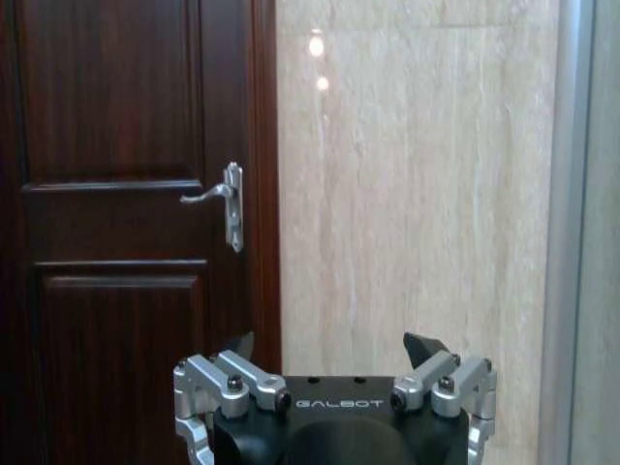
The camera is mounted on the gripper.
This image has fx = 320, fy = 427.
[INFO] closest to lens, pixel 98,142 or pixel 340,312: pixel 340,312
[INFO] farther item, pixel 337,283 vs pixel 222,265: pixel 222,265
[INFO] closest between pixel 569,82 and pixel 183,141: pixel 569,82
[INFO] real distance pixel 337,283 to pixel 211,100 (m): 0.40
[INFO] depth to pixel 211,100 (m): 0.68
